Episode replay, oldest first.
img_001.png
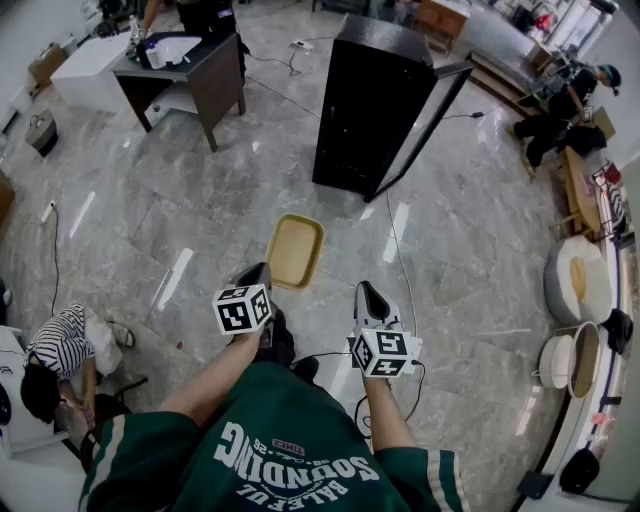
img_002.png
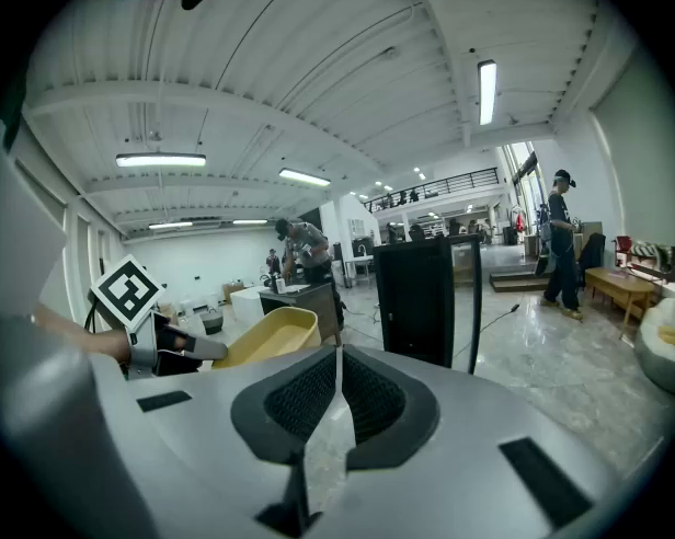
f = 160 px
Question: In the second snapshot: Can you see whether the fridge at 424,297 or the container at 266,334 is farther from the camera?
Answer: The fridge

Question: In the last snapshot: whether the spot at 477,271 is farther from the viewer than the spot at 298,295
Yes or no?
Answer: No

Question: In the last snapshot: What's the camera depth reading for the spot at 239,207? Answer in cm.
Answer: About 431 centimeters

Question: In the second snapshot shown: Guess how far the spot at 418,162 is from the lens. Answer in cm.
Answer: About 300 centimeters

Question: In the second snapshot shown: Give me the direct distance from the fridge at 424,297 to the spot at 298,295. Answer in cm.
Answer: About 101 centimeters

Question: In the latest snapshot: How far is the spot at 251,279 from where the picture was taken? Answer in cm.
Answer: About 543 centimeters

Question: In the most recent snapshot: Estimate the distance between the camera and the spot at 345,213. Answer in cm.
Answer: About 478 centimeters

